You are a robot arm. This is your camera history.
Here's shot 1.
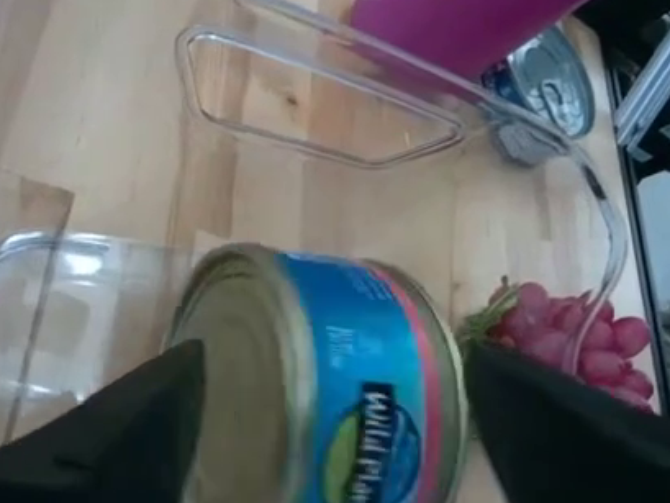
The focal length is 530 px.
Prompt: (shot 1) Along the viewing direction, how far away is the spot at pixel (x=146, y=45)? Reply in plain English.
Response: Somewhere near 20.3 cm.

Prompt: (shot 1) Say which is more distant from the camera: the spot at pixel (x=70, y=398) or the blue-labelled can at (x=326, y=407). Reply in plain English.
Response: The spot at pixel (x=70, y=398) is further away.

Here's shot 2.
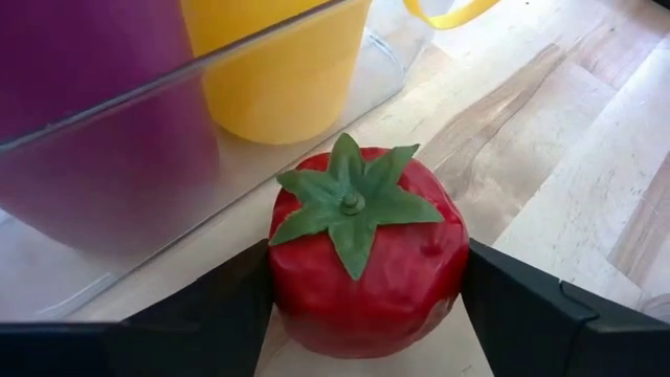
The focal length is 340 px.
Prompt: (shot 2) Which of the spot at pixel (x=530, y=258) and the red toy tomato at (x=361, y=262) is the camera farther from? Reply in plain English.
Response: Looks like the spot at pixel (x=530, y=258).

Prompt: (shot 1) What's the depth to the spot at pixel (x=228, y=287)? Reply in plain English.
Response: 12.1 cm.

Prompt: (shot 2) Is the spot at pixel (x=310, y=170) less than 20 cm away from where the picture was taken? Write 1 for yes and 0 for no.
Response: 1

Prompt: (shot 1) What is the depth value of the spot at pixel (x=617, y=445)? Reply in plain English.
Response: Its depth is about 6.8 cm.

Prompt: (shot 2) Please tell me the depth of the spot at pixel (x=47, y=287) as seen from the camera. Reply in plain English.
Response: Estimated at 12.1 cm.

